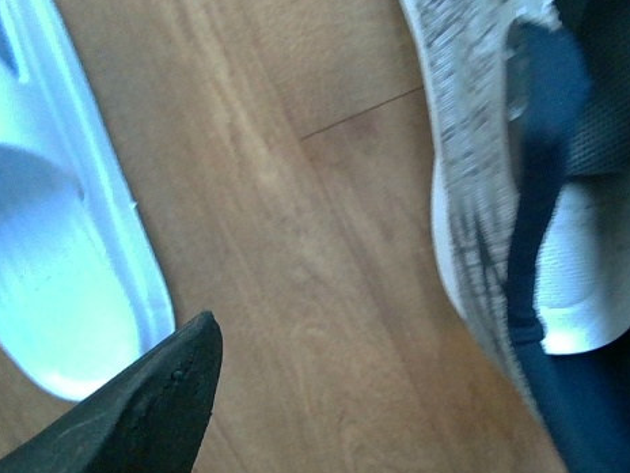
How much farther forward along the gripper's axis is the pale blue slide sandal at (37, 196) than the fingertips? About 12.3 cm.
